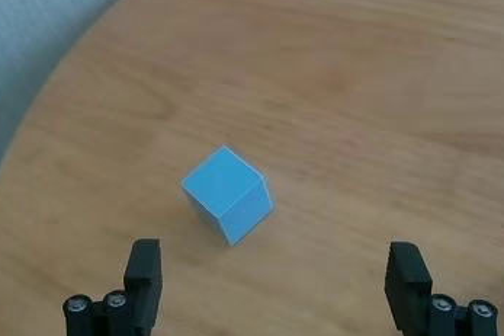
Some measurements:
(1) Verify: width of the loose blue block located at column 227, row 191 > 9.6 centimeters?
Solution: no
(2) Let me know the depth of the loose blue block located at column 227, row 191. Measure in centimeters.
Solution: 27.4
